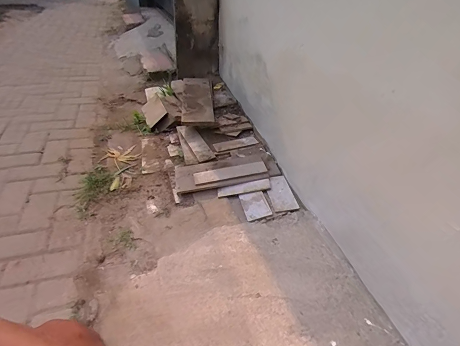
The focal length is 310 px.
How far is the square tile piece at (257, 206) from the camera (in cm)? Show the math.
Opposite edges: (251, 192), (260, 219)
Actual size ≈ 9.8 cm
Apparent size = √((260 - 251)² + (219 - 192)²) = 28 px
Distance = focal length · actual size / apparent size = 310 · 9.8 / 28 = 108.5 cm
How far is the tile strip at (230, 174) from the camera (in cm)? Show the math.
Opposite edges: (193, 180), (265, 166)
Actual size ≈ 28.8 cm
Apparent size = √((265 - 193)² + (180 - 166)²) = 73 px
Distance = focal length · actual size / apparent size = 310 · 28.8 / 73 = 122.3 cm
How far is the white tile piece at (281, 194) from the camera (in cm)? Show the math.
Opposite edges: (271, 177), (288, 211)
Actual size ≈ 14.0 cm
Apparent size = √((288 - 271)² + (211 - 177)²) = 38 px
Distance = focal length · actual size / apparent size = 310 · 14.0 / 38 = 114.2 cm
